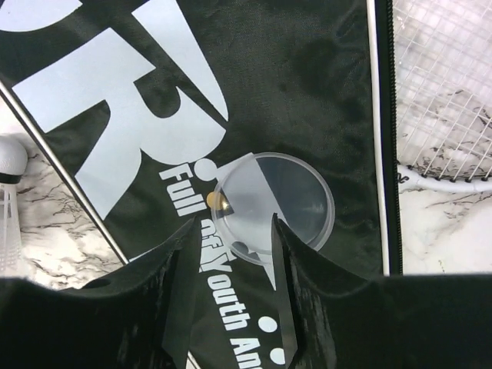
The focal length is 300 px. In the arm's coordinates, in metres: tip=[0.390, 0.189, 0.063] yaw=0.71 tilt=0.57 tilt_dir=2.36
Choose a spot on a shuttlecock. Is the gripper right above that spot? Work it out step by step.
Shuttlecock: at (12, 151)
Going straight down, the gripper lands at: (239, 206)
Error right in the image ≈ -0.133 m
Error up in the image ≈ 0.031 m
Image right, in the arm's axes = (cos(yaw), sin(yaw)) = (cos(0.71), sin(0.71)) = (0.758, 0.652)
Image up, in the arm's axes = (-sin(yaw), cos(yaw)) = (-0.652, 0.758)
Move = error right × image right + error up × image up = -0.133 × (0.758, 0.652) + 0.031 × (-0.652, 0.758) = (-0.121, -0.063) m
Target = tip + move = (0.390, 0.189) + (-0.121, -0.063) = (0.269, 0.126) m
Distance to move = √((-0.121)² + (-0.063)²) = 0.136 m
Lined up (within 0.02 m)? 0.136 ≥ 0.02, so no
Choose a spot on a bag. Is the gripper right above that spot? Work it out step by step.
Bag: at (144, 98)
Going straight down, the gripper lands at: (239, 206)
Error right in the image ≈ -0.050 m
Error up in the image ≈ 0.060 m
Image right, in the arm's axes = (cos(yaw), sin(yaw)) = (cos(0.71), sin(0.71)) = (0.758, 0.652)
Image up, in the arm's axes = (-sin(yaw), cos(yaw)) = (-0.652, 0.758)
Move = error right × image right + error up × image up = -0.050 × (0.758, 0.652) + 0.060 × (-0.652, 0.758) = (-0.077, 0.013) m
Target = tip + move = (0.390, 0.189) + (-0.077, 0.013) = (0.313, 0.202) m
Distance to move = √((-0.077)² + 0.013²) = 0.078 m
Lined up (within 0.02 m)? 0.078 ≥ 0.02, so no
